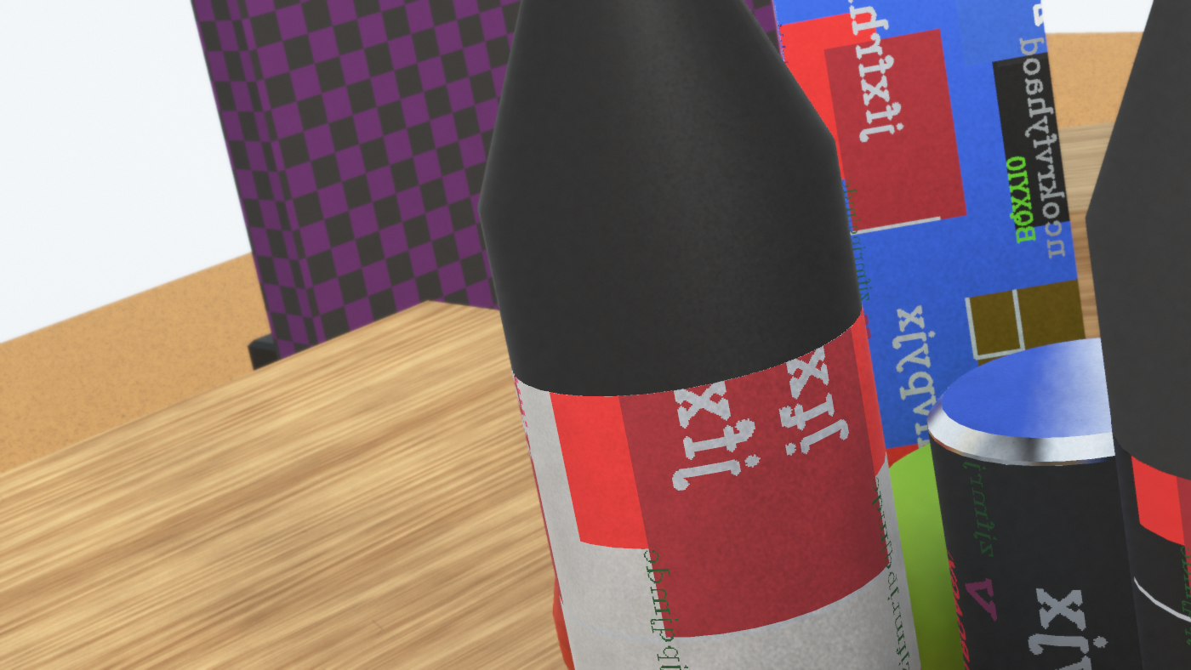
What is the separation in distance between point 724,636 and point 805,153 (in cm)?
10.0

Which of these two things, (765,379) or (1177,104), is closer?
(1177,104)

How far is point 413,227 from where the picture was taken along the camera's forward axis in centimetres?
157.5

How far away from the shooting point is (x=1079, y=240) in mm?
1796

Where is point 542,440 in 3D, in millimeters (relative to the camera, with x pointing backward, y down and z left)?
(-451, 22, 11)

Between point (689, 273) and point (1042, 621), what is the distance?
0.131 meters

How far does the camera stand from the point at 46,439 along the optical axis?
13.740 feet

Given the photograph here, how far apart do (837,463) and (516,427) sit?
0.467m

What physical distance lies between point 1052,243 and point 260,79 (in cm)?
95.3

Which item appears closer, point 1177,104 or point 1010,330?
point 1177,104

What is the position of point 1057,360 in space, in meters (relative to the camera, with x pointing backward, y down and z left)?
(-0.522, 0.006, -0.111)

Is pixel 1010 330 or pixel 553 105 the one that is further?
pixel 1010 330

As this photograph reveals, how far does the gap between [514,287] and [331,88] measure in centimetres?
110.3

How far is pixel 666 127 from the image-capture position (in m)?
0.419

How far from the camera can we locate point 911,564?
0.567 meters

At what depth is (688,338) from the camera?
42.4cm

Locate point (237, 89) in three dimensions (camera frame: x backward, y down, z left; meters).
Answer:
(-1.498, -0.170, 0.248)

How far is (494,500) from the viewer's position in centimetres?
82.3

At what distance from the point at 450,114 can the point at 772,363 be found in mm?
1179

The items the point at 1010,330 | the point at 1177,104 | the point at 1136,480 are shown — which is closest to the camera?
the point at 1177,104

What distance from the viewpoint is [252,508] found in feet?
2.843

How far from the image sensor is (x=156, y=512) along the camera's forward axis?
2.904 ft

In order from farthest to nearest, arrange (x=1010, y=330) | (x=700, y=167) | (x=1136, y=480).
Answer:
(x=1010, y=330) > (x=700, y=167) > (x=1136, y=480)
